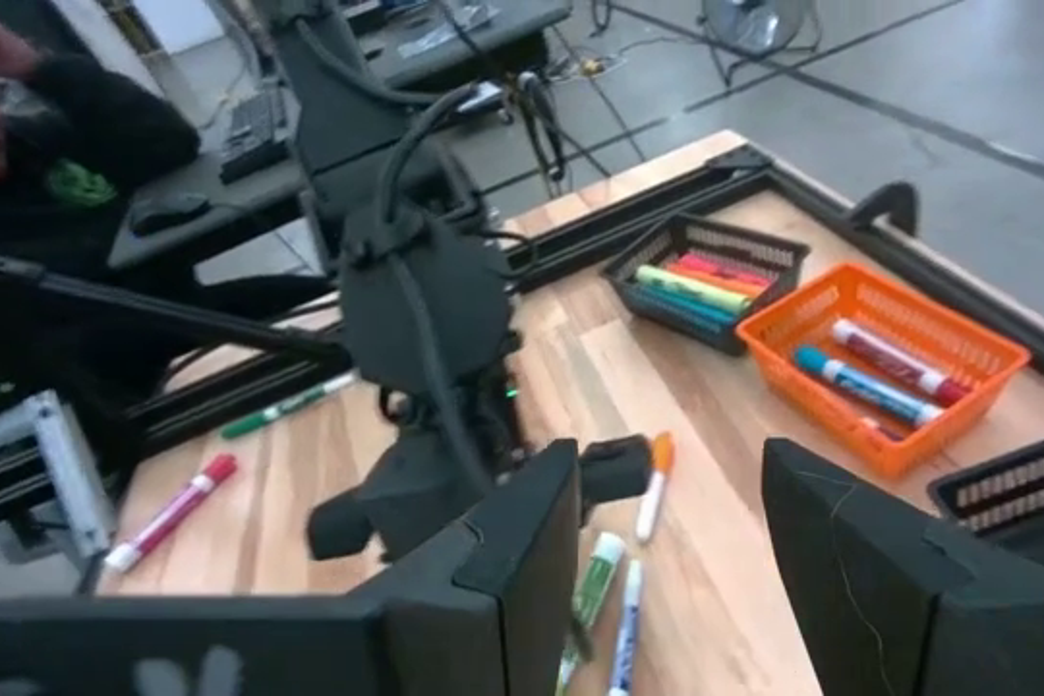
**I'm about to grab the orange basket located at <851, 292>. How wide is it, in centimetres? Leave out the unit.**
15.3

**Which object, the orange basket located at <851, 292> or the green Expo marker located at <250, 424>, has more distance to the camera?**
green Expo marker

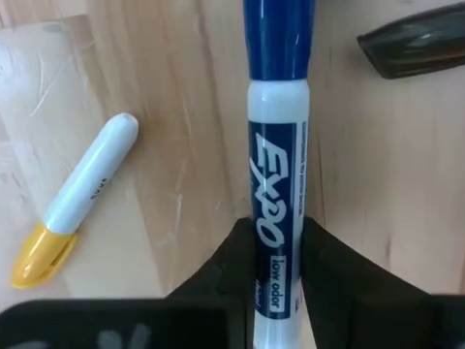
**I'm about to grab the yellow-capped marker located at <49, 242>. How wide is it, in centimetres? Leave out the unit.**
1.1

**Which object, the yellow-capped marker located at <49, 242> or the blue-capped marker located at <278, 18>, has more distance to the camera?**
yellow-capped marker

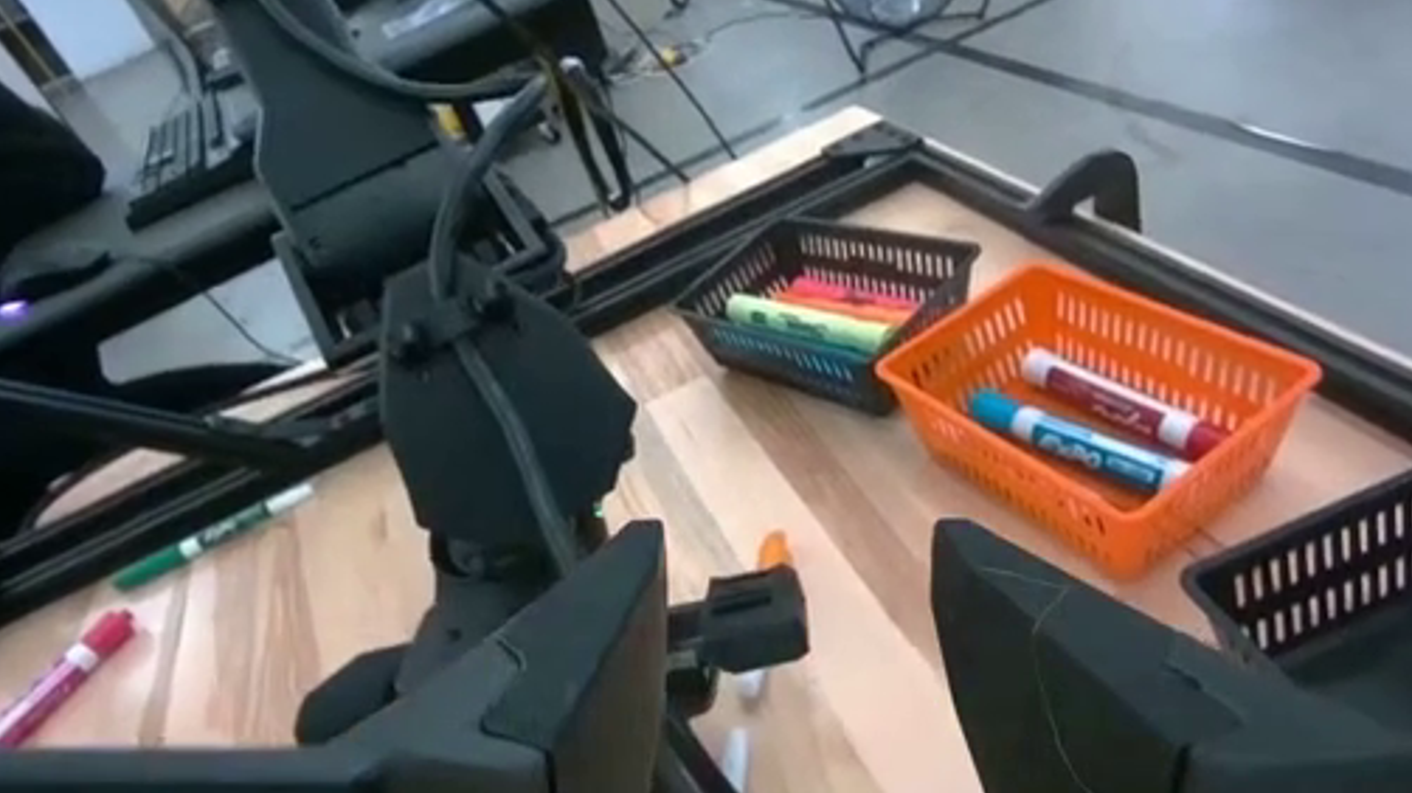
**Which object, the green Expo marker located at <262, 513> or the orange basket located at <1205, 369>, has more distance to the camera?**
green Expo marker

